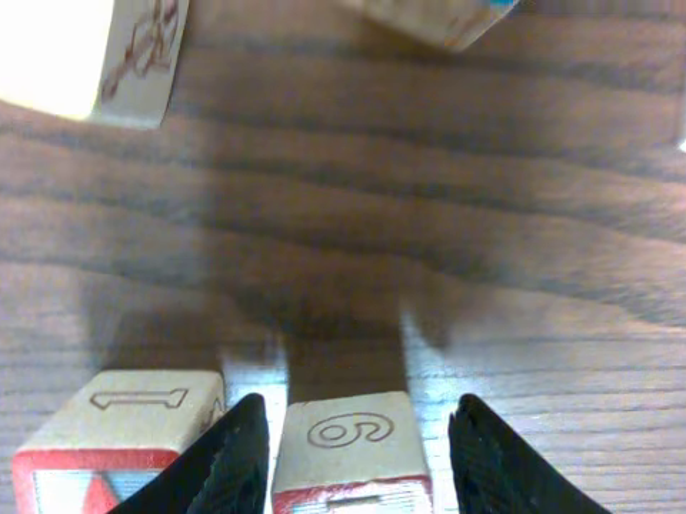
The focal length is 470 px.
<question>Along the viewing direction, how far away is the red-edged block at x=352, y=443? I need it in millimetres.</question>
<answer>~92 millimetres</answer>
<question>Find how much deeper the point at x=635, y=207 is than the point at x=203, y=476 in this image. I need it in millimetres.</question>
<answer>~40 millimetres</answer>
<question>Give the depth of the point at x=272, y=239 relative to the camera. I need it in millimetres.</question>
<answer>~103 millimetres</answer>
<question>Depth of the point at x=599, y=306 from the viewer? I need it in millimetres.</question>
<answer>~108 millimetres</answer>
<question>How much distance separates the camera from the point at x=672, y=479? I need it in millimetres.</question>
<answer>~120 millimetres</answer>
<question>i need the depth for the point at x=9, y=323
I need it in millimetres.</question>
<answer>~106 millimetres</answer>
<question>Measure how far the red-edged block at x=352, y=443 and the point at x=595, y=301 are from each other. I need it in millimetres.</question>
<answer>~66 millimetres</answer>
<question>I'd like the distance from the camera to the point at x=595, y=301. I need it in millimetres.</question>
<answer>~108 millimetres</answer>
